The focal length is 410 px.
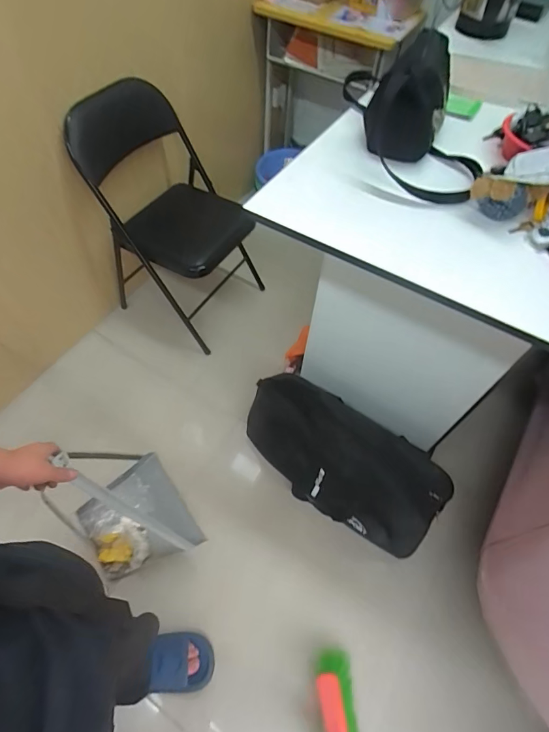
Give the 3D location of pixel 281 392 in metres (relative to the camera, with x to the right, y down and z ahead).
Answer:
(0.020, 0.081, 1.230)

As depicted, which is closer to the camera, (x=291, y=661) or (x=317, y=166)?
(x=317, y=166)

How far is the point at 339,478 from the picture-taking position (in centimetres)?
115.0

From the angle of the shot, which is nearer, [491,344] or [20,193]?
[491,344]

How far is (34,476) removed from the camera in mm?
590

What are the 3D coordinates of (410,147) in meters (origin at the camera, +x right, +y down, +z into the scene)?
(0.271, -0.435, 0.814)

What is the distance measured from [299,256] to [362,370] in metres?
0.630

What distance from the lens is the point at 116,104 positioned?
1262mm

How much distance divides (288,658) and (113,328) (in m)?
1.303

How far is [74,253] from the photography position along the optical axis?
1383mm

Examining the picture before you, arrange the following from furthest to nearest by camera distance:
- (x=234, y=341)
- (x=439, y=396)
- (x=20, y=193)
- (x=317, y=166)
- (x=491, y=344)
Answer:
(x=234, y=341), (x=20, y=193), (x=439, y=396), (x=491, y=344), (x=317, y=166)

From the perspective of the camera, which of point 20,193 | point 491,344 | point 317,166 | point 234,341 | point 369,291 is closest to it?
point 317,166

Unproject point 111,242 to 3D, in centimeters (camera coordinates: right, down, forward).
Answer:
(-56.2, -42.7, 139.7)

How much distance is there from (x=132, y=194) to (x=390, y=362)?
3.529 ft

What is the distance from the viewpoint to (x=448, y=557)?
116.4 cm

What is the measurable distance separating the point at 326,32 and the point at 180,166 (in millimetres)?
891

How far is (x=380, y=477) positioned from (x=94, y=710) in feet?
2.749

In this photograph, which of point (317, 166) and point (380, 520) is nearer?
point (317, 166)

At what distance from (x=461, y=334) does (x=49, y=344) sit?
1.422 m

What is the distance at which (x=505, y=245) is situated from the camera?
75.1cm

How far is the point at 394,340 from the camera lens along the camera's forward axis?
1.079 m

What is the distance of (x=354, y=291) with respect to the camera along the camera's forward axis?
1.023 metres

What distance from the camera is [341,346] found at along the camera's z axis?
1.216m
